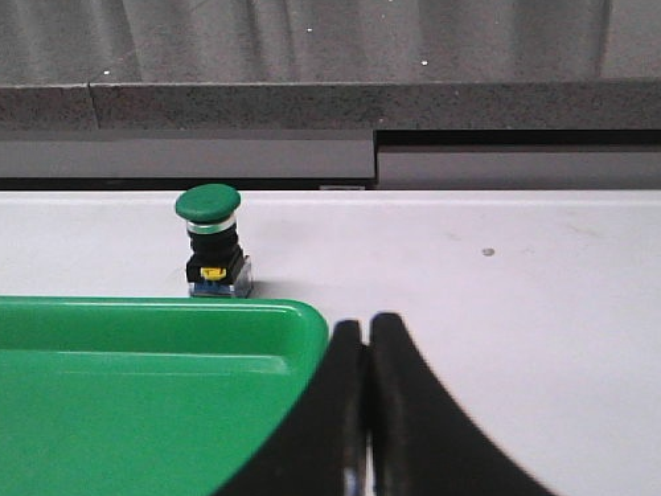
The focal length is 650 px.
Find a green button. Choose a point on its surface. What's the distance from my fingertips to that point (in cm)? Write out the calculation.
Where the fingertips would meet: at (375, 365), depth: about 11.7 cm
Green button: at (212, 203), depth: about 38.5 cm
Ahead = object depth - fingertip depth = 38.5 - 11.7 = 26.8 cm
Right of the fingertips: about -9.5 cm
Down from the fingertips: about -2.4 cm
Total distance = sqrt(ahead^2 + right^2 + down^2) = sqrt(26.8^2 + (-9.5)^2 + (-2.4)^2) = 28.5 cm
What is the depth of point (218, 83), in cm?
50.6
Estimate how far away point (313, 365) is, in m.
0.343
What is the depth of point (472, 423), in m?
0.081
